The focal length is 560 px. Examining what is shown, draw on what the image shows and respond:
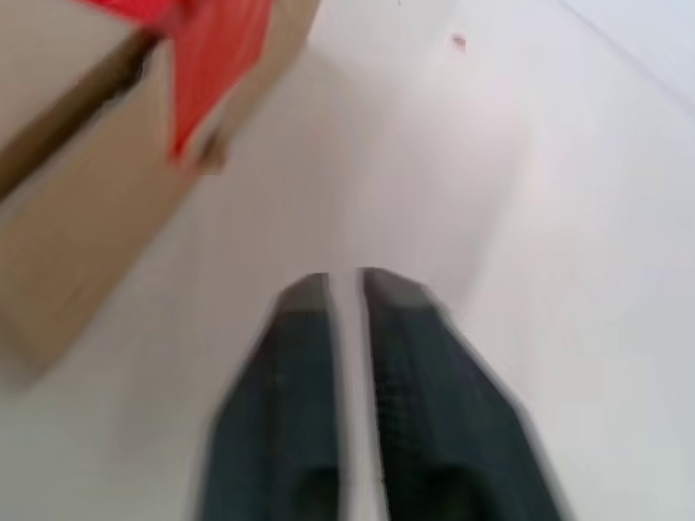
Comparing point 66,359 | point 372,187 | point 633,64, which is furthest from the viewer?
point 633,64

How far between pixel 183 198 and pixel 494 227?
0.324 feet

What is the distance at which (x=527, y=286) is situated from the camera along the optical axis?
17.5 centimetres

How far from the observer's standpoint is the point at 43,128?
0.242ft

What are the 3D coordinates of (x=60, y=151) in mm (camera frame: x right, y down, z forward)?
(-40, -15, 76)

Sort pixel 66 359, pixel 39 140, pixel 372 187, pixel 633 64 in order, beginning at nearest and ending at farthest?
pixel 39 140 → pixel 66 359 → pixel 372 187 → pixel 633 64

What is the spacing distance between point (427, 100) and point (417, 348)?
15.7 cm

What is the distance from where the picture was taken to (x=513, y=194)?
0.194 meters

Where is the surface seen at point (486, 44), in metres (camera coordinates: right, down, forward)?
(0.059, -0.092, 0.238)

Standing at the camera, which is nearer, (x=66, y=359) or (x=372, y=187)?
(x=66, y=359)

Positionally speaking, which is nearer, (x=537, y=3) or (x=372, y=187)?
(x=372, y=187)

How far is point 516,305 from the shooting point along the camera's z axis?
6.72 inches

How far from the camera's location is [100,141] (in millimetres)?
84

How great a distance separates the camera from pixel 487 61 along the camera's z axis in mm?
232

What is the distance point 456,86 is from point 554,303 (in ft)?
0.311

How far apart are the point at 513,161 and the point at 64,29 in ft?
0.516

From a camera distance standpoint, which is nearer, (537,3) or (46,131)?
(46,131)

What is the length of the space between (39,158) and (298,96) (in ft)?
0.427

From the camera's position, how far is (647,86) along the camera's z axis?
0.249 metres

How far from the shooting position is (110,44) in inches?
3.42

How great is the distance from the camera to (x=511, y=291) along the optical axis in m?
0.173

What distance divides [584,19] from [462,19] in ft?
0.221

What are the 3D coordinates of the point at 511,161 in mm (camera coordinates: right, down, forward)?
(58, -36, 203)
